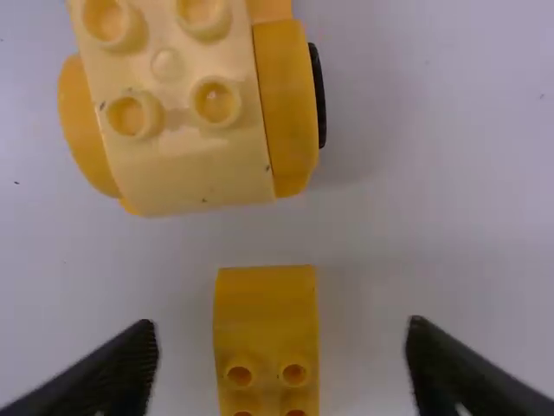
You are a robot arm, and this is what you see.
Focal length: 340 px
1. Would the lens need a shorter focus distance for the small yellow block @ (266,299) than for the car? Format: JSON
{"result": "no"}
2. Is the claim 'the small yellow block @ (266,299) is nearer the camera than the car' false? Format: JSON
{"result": "yes"}
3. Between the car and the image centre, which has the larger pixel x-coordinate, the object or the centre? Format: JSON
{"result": "the centre"}
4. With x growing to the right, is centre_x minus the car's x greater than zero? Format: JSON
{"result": "yes"}
